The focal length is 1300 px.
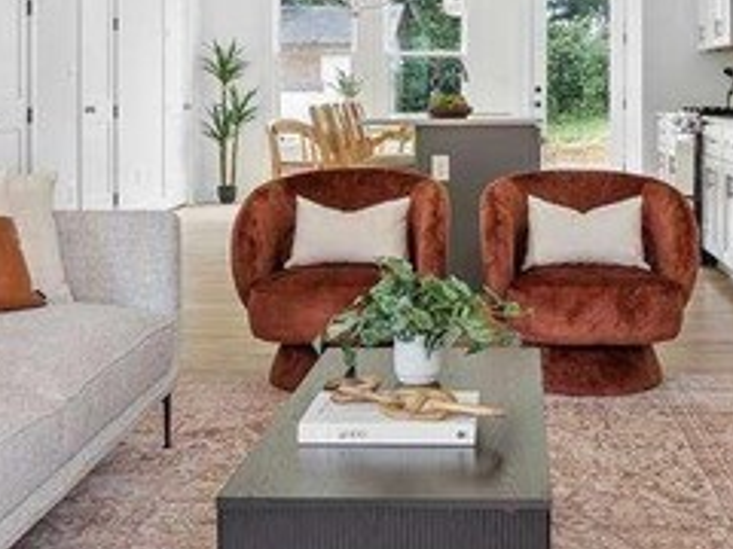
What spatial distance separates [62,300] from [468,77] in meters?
8.01

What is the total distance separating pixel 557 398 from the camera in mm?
4591

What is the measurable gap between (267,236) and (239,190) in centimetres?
720

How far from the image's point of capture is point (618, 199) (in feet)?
16.0

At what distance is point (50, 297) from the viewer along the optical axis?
3.91m

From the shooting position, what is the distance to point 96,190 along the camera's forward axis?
904cm

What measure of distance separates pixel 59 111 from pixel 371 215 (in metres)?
3.88

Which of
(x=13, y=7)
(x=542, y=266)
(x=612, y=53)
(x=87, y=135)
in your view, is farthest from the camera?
(x=612, y=53)

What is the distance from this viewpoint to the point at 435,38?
37.9 feet

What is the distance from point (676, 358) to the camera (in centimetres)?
522

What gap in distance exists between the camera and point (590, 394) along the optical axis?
181 inches

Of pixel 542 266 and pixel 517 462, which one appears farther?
pixel 542 266

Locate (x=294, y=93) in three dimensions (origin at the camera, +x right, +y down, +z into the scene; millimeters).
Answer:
(-645, -1653, 11796)

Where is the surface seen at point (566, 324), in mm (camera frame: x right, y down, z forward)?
(701, 176, 4531)

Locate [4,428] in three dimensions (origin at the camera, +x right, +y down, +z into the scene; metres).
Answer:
(-0.72, 0.30, 2.78)

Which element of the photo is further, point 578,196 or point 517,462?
point 578,196

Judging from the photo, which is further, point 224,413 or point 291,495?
point 224,413

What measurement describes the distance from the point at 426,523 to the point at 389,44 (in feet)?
31.4

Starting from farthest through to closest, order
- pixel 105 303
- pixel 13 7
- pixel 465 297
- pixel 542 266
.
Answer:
pixel 13 7 → pixel 542 266 → pixel 105 303 → pixel 465 297

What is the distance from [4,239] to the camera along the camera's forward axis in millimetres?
3798

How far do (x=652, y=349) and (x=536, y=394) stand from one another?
196 cm

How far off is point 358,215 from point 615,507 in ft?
6.05

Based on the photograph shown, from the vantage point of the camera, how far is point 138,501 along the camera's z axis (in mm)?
3579
